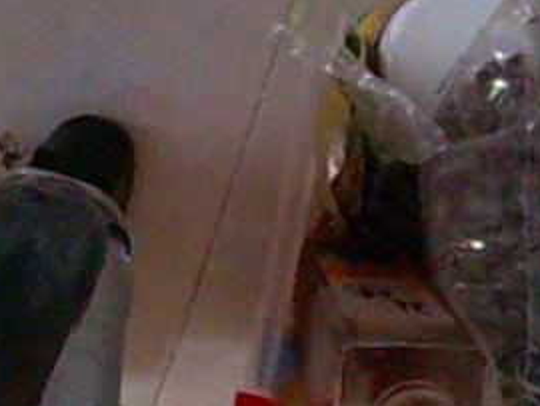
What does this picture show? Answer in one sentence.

A blurry close-up shows a dark, rounded gripper finger on the left beside a pale surface, with clear plastic packaging and a box-like item crowded together on the right.

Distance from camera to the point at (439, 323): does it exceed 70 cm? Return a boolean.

false

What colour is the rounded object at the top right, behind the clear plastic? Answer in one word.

White

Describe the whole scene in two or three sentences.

The photo is dim and blurry, with a dark gripper finger reaching in from the left in front of a plain, pale surface. On the right, several packaged items are crowded together, including crinkled clear plastic, a rounded white object at the top and a box-like item with dark markings lower down. A thin dark line runs diagonally down the pale surface in the middle.

